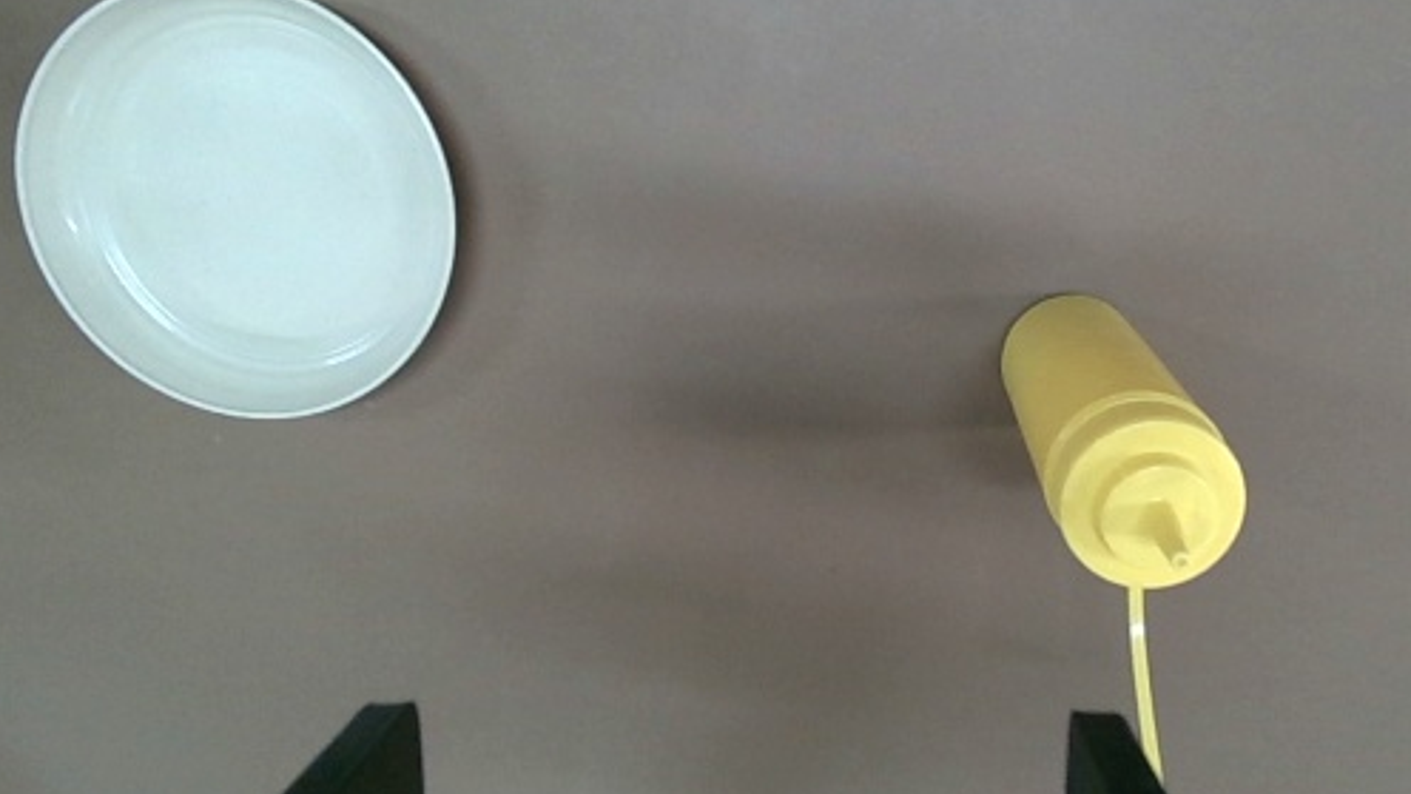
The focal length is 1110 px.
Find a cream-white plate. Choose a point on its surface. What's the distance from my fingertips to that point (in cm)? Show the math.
Where the fingertips would meet: pixel (753, 738), depth: about 16.4 cm
Cream-white plate: pixel (234, 189), depth: about 50.5 cm
Ahead = object depth - fingertip depth = 50.5 - 16.4 = 34.1 cm
Right of the fingertips: about -26.3 cm
Down from the fingertips: about -12.8 cm
Straight-line distance = sqrt(ahead^2 + right^2 + down^2) = sqrt(34.1^2 + (-26.3)^2 + (-12.8)^2) = 44.9 cm
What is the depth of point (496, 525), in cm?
55.1
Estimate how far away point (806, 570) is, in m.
0.552
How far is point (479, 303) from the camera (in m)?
0.521
